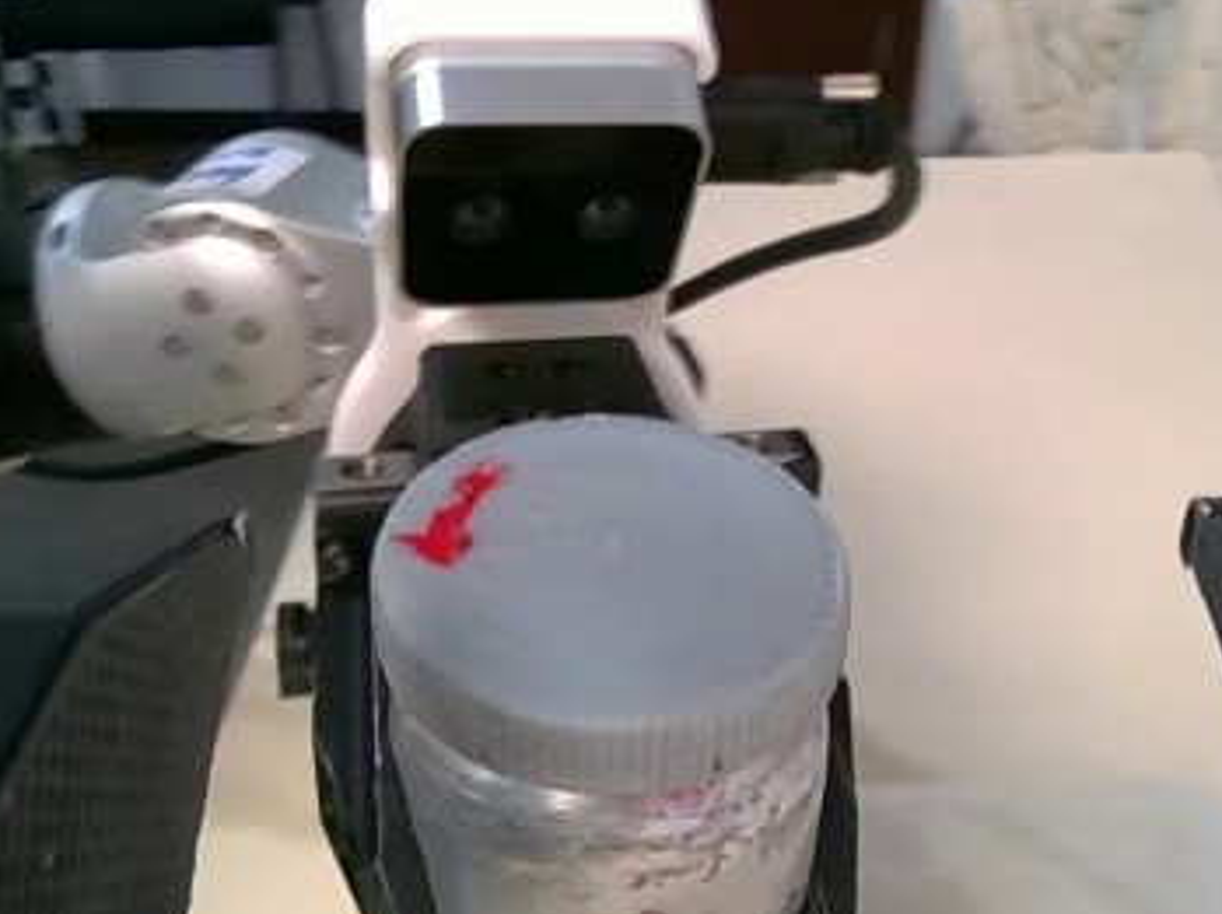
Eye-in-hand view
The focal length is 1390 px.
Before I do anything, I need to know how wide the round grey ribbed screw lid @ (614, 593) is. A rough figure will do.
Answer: About 4 cm
